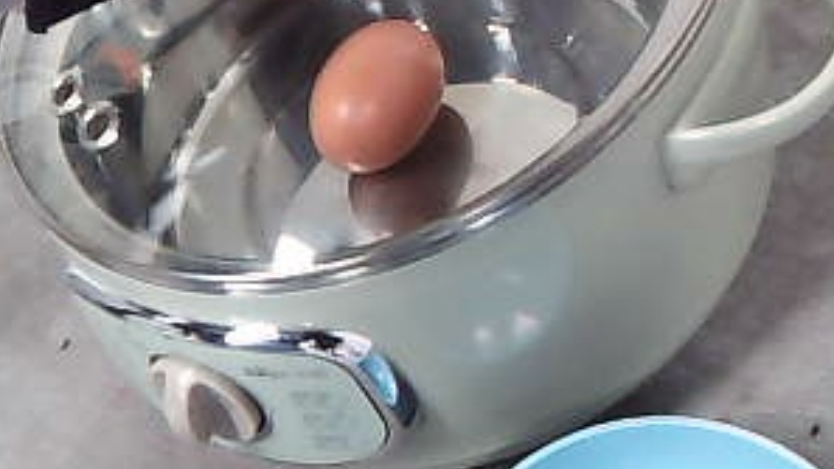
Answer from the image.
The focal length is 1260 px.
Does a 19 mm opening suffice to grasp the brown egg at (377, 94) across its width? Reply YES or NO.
NO.
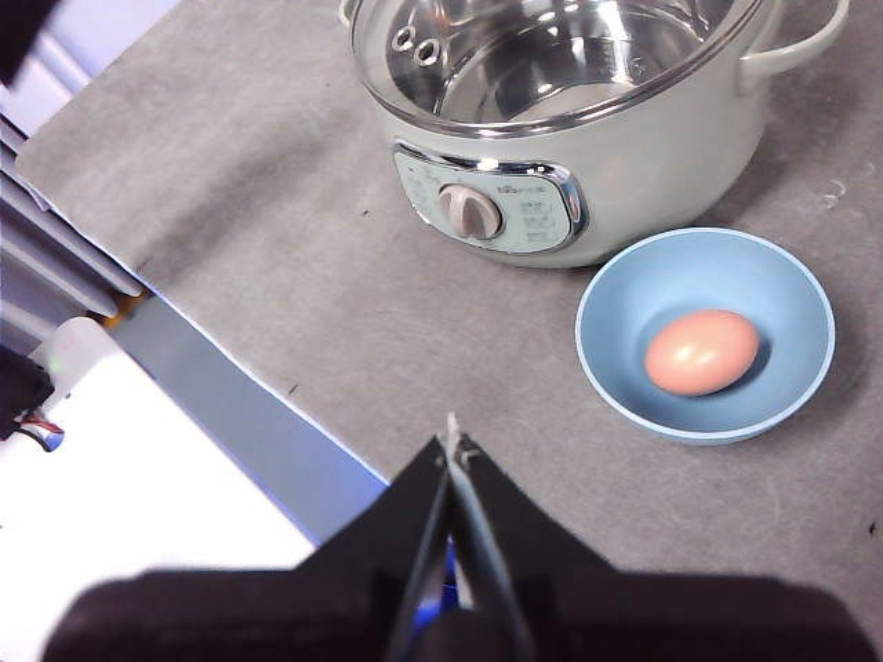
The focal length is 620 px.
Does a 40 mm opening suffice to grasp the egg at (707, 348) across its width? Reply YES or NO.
NO.
